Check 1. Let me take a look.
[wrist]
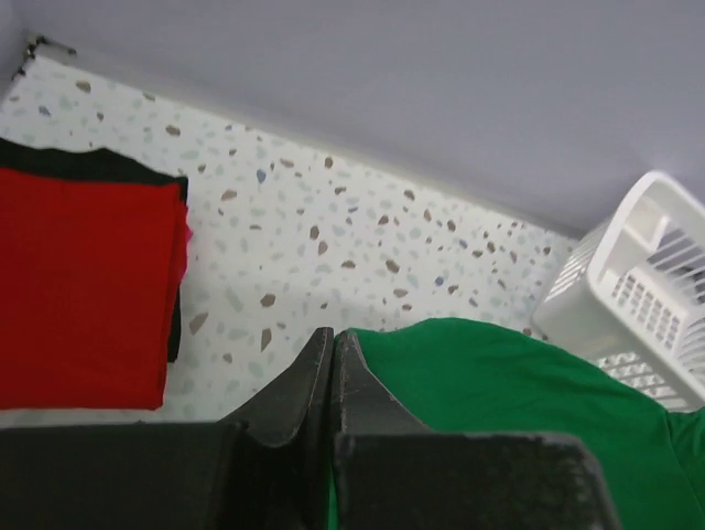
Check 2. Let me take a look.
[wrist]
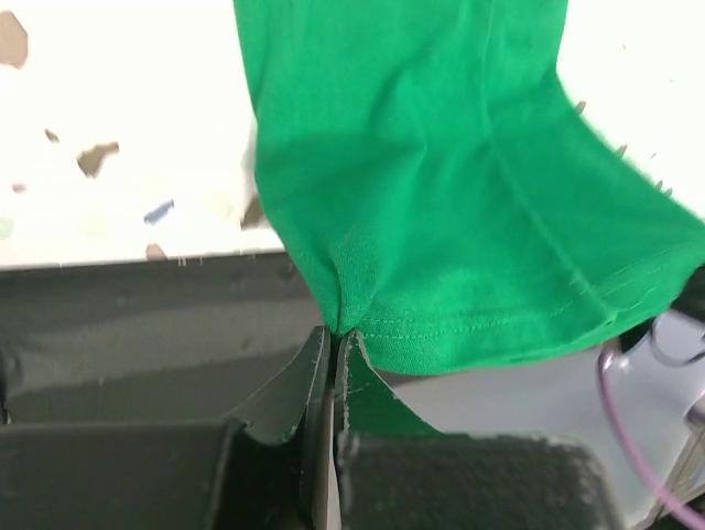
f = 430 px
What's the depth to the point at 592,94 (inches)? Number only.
11.6

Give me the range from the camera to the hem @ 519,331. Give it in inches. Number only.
6.6

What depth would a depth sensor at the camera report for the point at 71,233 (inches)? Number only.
7.4

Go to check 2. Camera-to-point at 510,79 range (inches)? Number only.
10.1

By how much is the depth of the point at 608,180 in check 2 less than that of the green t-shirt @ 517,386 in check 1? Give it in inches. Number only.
4.6

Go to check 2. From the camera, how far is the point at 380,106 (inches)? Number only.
8.6

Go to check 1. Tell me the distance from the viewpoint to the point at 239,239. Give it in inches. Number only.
20.3

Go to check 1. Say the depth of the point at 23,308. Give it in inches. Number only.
12.8

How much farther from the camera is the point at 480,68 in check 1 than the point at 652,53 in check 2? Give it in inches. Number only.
8.5

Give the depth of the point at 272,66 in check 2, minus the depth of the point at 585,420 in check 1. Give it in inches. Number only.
-6.1

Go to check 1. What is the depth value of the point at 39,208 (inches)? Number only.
14.3

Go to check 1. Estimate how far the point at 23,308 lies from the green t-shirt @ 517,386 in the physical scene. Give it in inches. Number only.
15.3

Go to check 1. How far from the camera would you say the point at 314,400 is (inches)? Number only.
3.4

